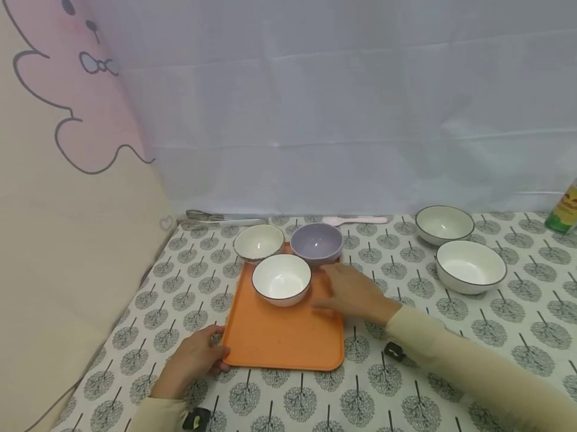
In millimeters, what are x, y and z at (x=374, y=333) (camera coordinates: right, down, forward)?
(149, 226, 495)

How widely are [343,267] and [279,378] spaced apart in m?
0.23

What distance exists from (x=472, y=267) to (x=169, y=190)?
0.73 metres

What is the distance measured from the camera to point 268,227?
690 mm

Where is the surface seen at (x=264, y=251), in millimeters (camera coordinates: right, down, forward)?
(-55, 89, 642)

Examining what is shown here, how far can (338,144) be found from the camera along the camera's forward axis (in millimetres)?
646

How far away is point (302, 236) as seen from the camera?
0.64m

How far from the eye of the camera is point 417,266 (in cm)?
58.9

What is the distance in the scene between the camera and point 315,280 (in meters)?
0.60

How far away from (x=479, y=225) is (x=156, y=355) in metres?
0.73

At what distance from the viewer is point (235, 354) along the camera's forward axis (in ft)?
1.64

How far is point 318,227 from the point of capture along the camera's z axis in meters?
0.66

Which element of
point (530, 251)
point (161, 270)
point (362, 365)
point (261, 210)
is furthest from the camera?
point (261, 210)

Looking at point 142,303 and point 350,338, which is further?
point 142,303

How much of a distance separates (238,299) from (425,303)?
0.36 meters

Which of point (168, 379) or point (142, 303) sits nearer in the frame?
point (168, 379)

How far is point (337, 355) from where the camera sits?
0.47 meters

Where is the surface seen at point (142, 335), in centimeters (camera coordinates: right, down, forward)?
(-28.6, 25.8, 55.8)

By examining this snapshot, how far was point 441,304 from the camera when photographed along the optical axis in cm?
52.2

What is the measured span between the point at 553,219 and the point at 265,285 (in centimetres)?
62.0

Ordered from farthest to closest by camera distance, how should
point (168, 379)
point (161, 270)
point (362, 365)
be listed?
point (161, 270) > point (362, 365) > point (168, 379)

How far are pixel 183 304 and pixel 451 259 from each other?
54.3cm
